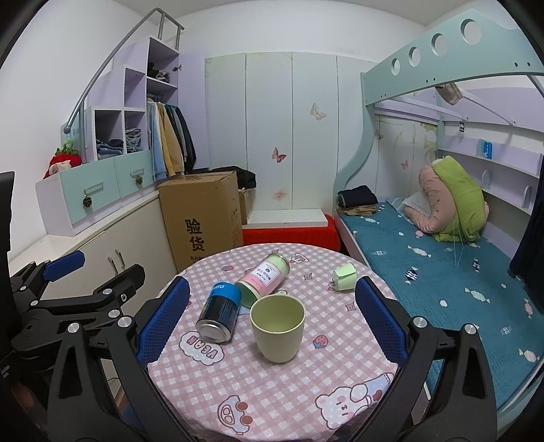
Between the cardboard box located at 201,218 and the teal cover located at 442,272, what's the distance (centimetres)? 142.0 cm.
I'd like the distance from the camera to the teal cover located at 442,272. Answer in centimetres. 81.7 cm.
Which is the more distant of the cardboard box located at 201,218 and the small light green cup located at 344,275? The cardboard box.
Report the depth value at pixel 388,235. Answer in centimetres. 126.4 cm.
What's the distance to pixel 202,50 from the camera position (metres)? 1.374 m.
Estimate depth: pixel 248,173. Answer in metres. 1.660 m.
